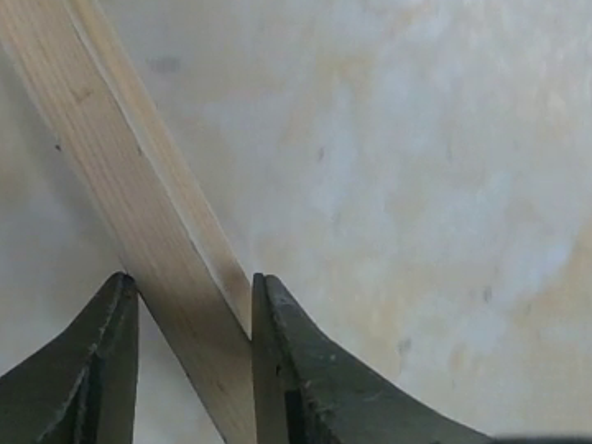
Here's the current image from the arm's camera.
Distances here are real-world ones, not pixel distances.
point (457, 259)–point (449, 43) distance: 4.8 centimetres
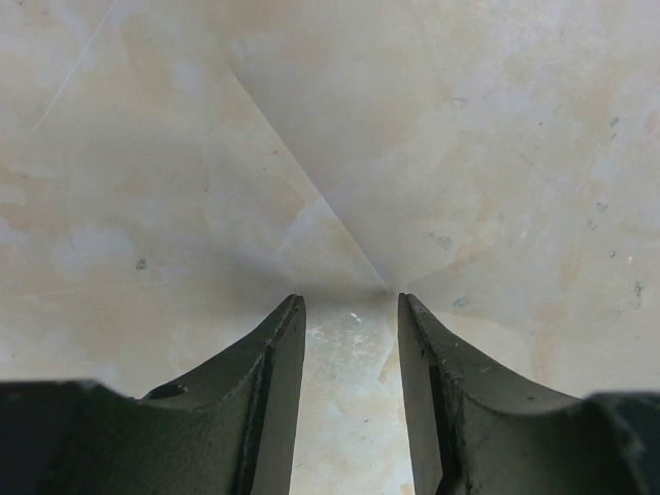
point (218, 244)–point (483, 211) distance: 8.8 centimetres
